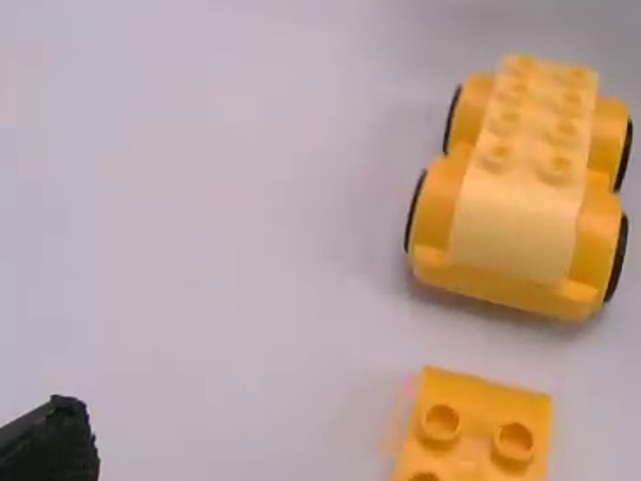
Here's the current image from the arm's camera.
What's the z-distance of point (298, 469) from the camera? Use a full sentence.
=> Point (298, 469) sits 6.6 inches from the camera.
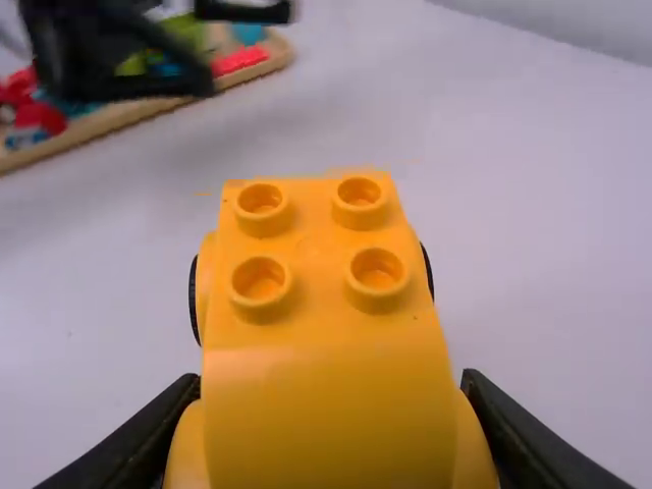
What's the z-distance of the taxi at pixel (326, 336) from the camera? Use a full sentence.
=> The taxi at pixel (326, 336) sits 2.5 inches from the camera.
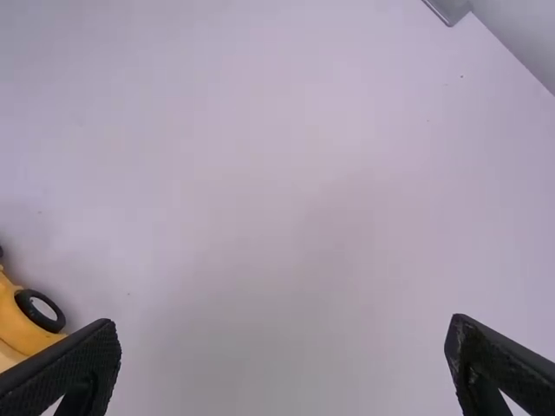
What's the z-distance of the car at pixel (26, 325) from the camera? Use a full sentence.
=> The car at pixel (26, 325) sits 5.9 inches from the camera.
